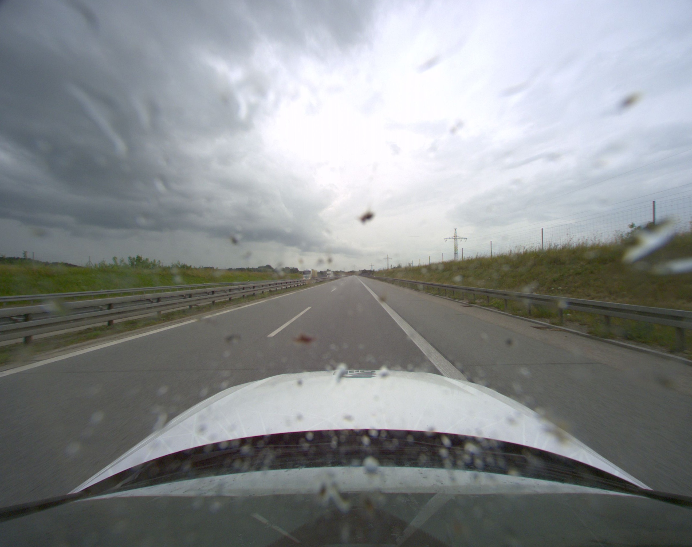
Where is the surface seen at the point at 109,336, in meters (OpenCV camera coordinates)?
(-6.51, 1.73, 6.98)

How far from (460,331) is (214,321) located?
8.11 m

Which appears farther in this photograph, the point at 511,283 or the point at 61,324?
the point at 511,283

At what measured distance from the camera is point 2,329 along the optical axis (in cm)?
518

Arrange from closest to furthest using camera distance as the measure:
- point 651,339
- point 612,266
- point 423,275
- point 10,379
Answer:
point 10,379 < point 651,339 < point 612,266 < point 423,275

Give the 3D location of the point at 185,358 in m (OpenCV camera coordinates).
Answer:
(-3.18, 1.63, 4.96)

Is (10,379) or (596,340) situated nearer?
(10,379)

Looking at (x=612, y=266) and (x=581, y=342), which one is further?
(x=612, y=266)

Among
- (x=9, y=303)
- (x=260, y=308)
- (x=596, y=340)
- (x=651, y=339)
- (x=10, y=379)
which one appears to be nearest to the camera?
(x=10, y=379)

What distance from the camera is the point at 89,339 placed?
669cm

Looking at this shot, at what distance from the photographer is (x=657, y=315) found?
499cm

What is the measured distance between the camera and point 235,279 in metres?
55.6

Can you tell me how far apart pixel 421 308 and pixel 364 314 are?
2.81 m

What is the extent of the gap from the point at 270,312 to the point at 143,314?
4.26 m

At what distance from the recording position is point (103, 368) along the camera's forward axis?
14.7 ft

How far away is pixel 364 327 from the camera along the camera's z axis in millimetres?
7538

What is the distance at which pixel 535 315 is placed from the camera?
8535 mm

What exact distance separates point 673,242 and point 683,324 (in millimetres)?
5414

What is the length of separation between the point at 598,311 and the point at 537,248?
33.2 feet

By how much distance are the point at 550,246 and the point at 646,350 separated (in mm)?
9882

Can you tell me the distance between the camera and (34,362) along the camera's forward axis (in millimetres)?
4976

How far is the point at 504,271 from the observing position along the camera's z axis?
14789mm

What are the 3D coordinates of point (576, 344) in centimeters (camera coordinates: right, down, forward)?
(473, 150, 542)
